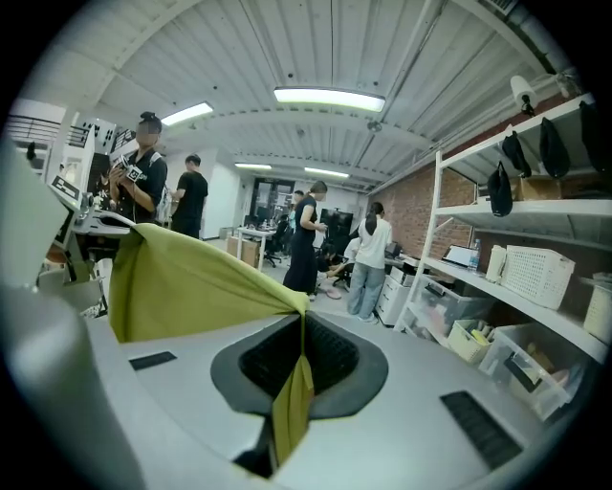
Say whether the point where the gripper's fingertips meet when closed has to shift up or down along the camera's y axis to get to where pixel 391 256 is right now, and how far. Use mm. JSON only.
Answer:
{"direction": "down", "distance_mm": 202}

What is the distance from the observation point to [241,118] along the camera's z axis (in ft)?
6.596

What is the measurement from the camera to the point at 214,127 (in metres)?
2.132

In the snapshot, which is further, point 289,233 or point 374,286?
point 289,233

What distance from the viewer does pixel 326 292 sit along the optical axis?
2.340m

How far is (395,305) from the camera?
1547mm

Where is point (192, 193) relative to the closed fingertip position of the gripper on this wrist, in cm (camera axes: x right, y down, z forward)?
(-147.2, -67.3, 143.4)

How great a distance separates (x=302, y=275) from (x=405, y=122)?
2686mm

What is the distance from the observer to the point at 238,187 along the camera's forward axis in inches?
190.87

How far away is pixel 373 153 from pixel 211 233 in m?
4.938

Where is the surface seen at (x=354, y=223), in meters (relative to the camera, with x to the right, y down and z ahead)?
(1.691, -0.645, 4.974)

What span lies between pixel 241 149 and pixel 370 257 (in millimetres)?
4431

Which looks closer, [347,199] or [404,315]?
[404,315]

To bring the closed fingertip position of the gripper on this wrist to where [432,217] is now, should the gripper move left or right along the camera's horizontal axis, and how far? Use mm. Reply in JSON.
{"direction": "right", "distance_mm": 1091}

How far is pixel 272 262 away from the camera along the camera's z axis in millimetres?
3140

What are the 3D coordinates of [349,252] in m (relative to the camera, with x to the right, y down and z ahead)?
(0.736, 0.182, 2.423)

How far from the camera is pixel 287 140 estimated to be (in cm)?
292.0

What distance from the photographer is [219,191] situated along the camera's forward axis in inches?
156.24

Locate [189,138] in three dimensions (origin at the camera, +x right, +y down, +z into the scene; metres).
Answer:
(-3.104, -2.746, 2.709)

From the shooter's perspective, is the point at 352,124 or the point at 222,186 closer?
the point at 352,124

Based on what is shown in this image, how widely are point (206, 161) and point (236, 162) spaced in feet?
3.300

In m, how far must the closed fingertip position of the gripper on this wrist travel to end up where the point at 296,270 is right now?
1.638

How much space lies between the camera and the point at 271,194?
16.823ft

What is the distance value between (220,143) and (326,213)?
3.988 meters

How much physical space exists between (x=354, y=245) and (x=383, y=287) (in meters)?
0.829

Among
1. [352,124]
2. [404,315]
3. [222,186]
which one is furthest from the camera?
[222,186]

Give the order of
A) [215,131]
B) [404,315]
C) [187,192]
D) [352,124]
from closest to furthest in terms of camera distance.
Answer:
[404,315] < [187,192] < [352,124] < [215,131]
